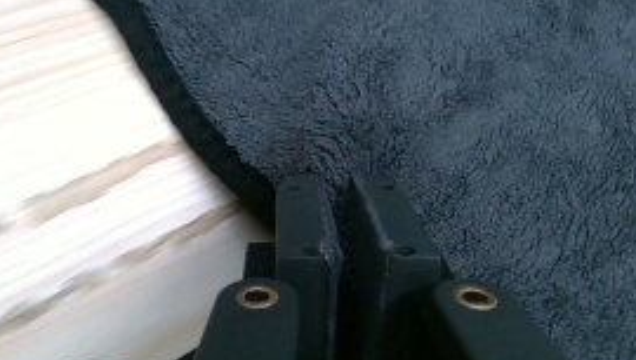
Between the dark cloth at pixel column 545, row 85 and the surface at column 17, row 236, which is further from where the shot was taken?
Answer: the dark cloth at pixel column 545, row 85
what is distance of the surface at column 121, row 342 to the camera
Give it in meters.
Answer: 0.114 meters
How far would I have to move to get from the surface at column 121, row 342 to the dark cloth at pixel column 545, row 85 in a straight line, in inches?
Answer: 5.9 inches
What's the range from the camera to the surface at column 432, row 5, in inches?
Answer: 7.0 inches
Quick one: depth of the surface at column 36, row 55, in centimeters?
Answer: 14.9 centimeters
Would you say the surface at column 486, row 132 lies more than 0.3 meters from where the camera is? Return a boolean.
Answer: false
